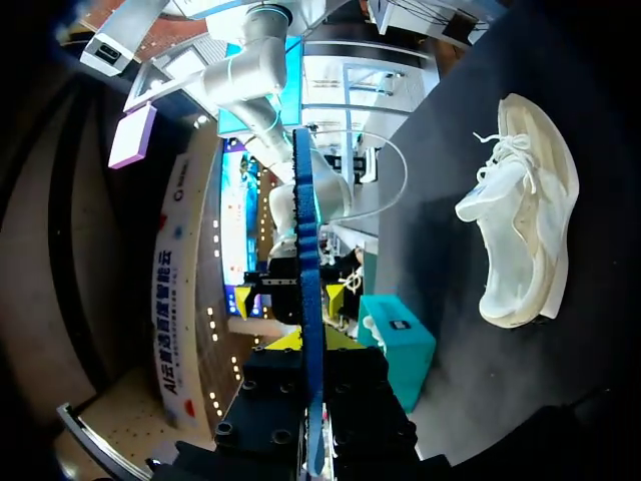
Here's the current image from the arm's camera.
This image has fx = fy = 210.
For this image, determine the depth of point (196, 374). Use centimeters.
About 409.9 centimeters
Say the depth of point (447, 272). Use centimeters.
About 42.3 centimeters
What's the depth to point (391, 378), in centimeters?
About 44.0 centimeters
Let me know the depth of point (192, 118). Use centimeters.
About 375.8 centimeters
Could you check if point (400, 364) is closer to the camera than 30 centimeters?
No
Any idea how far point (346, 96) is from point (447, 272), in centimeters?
About 226.8 centimeters
